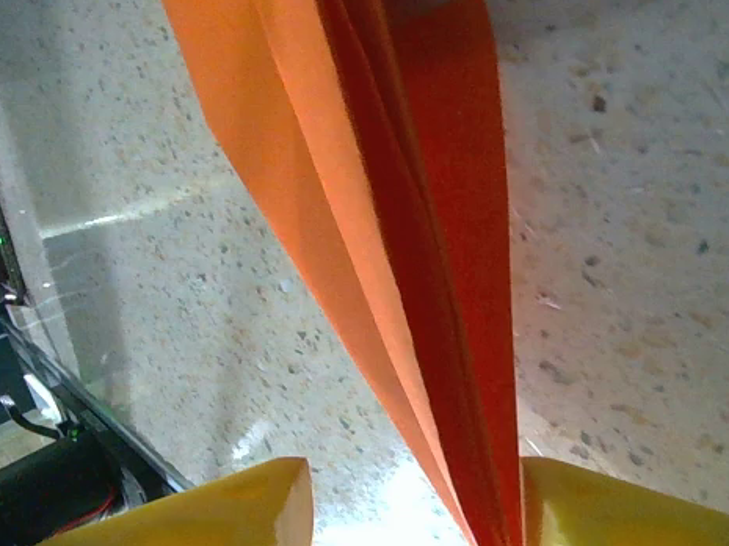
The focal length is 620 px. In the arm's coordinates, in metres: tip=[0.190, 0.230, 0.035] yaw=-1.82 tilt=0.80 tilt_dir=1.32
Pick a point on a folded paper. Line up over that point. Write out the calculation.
Folded paper: pixel (370, 192)
Where the gripper would land: (519, 405)
Gap right in the picture ≈ -0.015 m
Gap up in the picture ≈ 0.042 m
Picture right, in the arm's axes = (cos(yaw), sin(yaw)) = (cos(-1.82), sin(-1.82)) = (-0.247, -0.969)
Picture up, in the arm's axes = (-sin(yaw), cos(yaw)) = (0.969, -0.247)
Move = gap right * picture right + gap up * picture up = -0.015 * (-0.247, -0.969) + 0.042 * (0.969, -0.247) = (0.044, 0.004) m
Target = tip + move = (0.190, 0.230) + (0.044, 0.004) = (0.234, 0.234) m
Distance to move = sqrt(0.044^2 + 0.004^2) = 0.044 m
Lined up already (within 0.02 m)? 0.044 >= 0.02, so no
